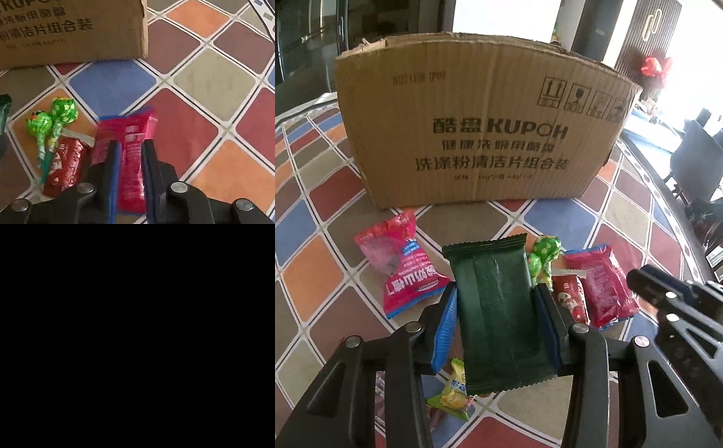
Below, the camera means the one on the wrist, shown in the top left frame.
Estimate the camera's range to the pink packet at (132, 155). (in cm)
approximately 15.1 cm
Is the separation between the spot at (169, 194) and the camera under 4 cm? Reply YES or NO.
NO
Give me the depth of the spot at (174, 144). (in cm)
approximately 17.2 cm
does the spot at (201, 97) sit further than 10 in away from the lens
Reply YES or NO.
NO
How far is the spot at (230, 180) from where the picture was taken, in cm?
approximately 15.3 cm
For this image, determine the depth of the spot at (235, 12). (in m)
approximately 0.257 m
